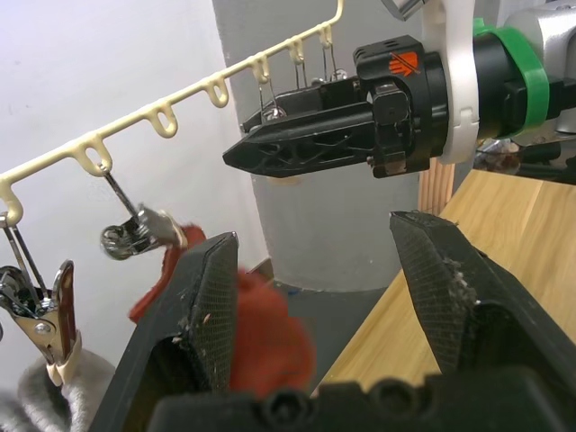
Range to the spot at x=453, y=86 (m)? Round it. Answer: 0.15 metres.
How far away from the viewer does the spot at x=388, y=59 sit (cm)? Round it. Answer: 15 centimetres.
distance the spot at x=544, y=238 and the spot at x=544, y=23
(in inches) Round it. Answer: 14 inches.
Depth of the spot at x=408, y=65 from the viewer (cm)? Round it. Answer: 15 centimetres.
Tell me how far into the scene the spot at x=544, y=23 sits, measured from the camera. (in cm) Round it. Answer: 15 centimetres.
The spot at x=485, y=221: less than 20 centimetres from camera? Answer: No.
